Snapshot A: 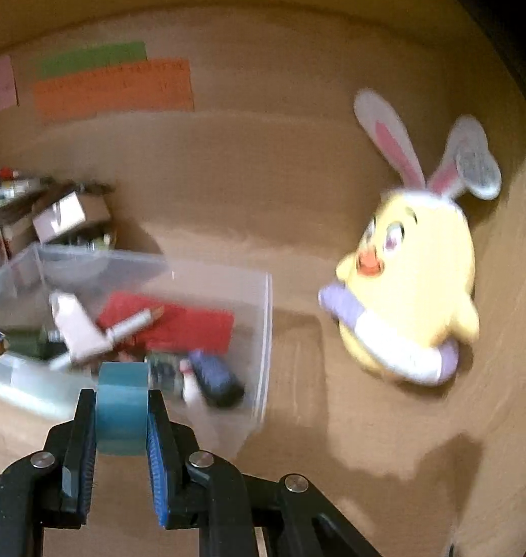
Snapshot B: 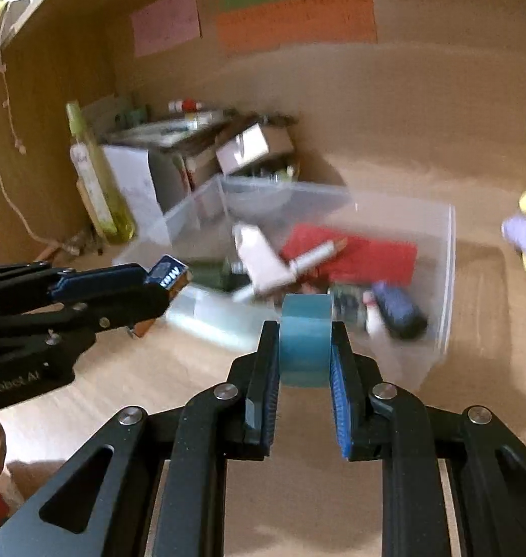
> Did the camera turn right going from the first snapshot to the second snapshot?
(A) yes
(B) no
B
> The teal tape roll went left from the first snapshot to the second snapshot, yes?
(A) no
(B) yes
A
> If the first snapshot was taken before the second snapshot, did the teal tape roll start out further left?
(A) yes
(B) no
A
